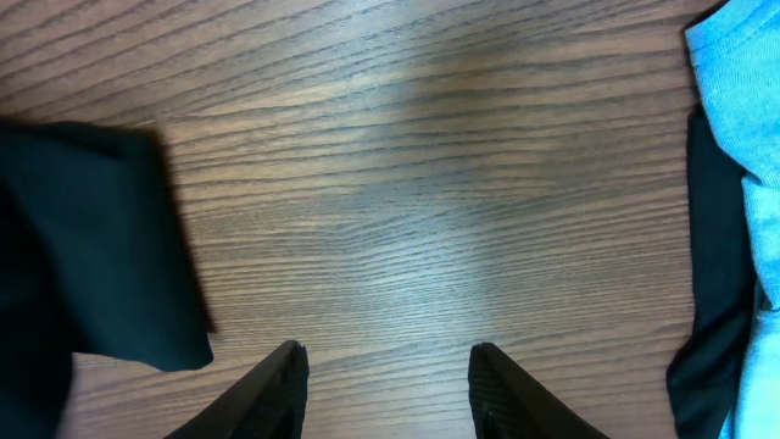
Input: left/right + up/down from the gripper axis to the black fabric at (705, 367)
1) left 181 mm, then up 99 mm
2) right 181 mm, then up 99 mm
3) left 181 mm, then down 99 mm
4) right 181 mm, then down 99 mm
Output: 4
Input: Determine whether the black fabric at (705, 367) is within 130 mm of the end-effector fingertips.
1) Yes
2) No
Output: 2
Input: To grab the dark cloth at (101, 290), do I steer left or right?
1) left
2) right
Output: 1
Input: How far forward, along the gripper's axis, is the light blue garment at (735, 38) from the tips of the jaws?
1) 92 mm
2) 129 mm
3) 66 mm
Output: 1
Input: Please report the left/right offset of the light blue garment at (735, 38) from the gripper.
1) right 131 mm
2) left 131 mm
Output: 1
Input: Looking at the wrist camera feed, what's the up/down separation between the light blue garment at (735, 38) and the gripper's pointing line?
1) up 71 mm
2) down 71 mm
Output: 1
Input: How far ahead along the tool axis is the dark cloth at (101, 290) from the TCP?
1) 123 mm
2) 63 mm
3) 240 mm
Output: 1
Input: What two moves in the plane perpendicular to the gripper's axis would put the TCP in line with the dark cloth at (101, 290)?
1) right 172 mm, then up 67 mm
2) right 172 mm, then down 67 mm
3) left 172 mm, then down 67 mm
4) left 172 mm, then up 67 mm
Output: 3
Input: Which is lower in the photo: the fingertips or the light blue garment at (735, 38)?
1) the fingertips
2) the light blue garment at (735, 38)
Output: 1
